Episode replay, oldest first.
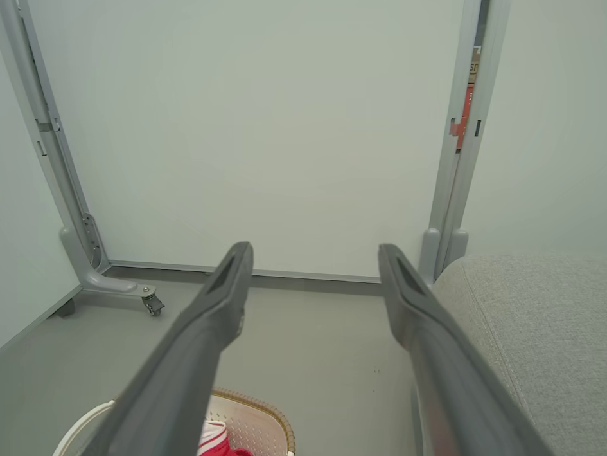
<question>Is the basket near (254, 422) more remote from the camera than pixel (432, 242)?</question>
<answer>no</answer>
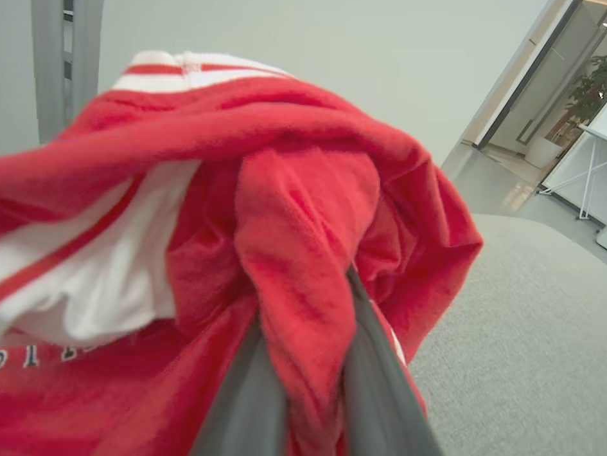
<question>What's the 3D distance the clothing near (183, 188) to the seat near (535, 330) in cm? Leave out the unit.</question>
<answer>37.3</answer>
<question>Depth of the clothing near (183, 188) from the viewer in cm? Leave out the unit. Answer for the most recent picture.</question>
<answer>8.5</answer>
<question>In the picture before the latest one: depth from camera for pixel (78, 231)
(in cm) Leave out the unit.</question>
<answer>84.7</answer>
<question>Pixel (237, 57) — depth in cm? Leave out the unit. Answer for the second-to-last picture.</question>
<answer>68.2</answer>
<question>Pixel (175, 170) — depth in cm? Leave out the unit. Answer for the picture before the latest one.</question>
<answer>81.7</answer>
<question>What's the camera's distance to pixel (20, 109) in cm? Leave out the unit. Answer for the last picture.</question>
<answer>44.7</answer>
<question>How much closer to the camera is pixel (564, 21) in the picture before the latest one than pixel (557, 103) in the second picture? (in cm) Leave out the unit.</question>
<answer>320.7</answer>
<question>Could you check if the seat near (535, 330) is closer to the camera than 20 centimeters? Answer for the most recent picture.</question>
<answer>no</answer>
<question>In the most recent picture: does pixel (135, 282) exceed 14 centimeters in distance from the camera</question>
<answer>no</answer>
